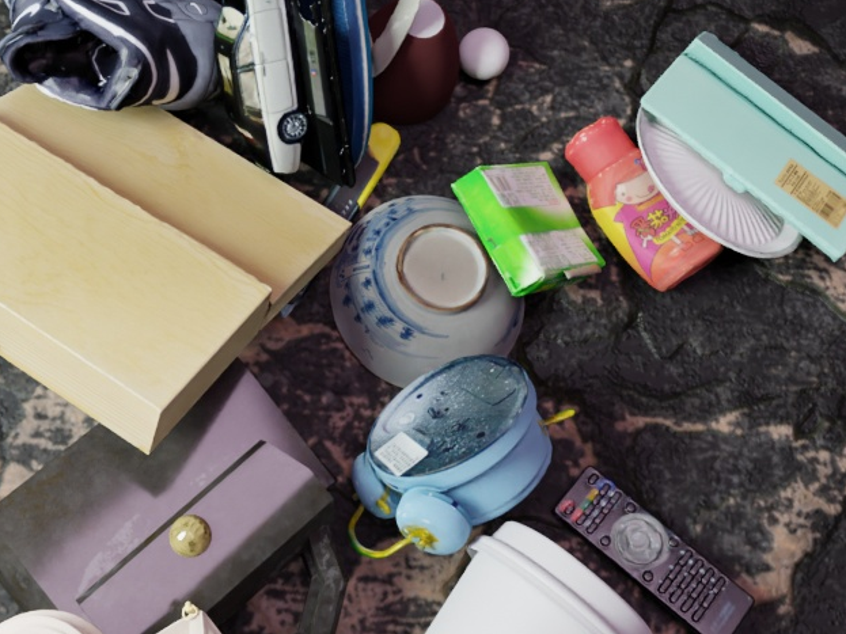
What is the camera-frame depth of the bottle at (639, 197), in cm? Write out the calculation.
Edge pixels: (574, 135), (691, 276)
Real size across the line of sight ≈ 13.8 cm
Apparent size = √((691 - 574)² + (276 - 135)²) = 183 px
Focal length ≈ 1250 px
Distance = focal length · real size / apparent size = 1250 · 13.8 / 183 = 94.3 cm
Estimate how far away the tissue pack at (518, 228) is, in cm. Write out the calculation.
Edge pixels: (492, 165), (561, 285)
Real size across the line of sight ≈ 10.1 cm
Apparent size = √((561 - 492)² + (285 - 165)²) = 138 px
Distance = focal length · real size / apparent size = 1250 · 10.1 / 138 = 91.5 cm
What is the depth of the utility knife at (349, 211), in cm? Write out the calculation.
Edge pixels: (390, 125), (280, 314)
Real size across the line of sight ≈ 16.1 cm
Apparent size = √((390 - 280)² + (314 - 125)²) = 219 px
Distance = focal length · real size / apparent size = 1250 · 16.1 / 219 = 91.9 cm
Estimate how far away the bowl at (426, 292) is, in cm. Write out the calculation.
Edge pixels: (330, 300), (523, 302)
Real size across the line of sight ≈ 13.7 cm
Apparent size = √((523 - 330)² + (302 - 300)²) = 193 px
Distance = focal length · real size / apparent size = 1250 · 13.7 / 193 = 88.7 cm
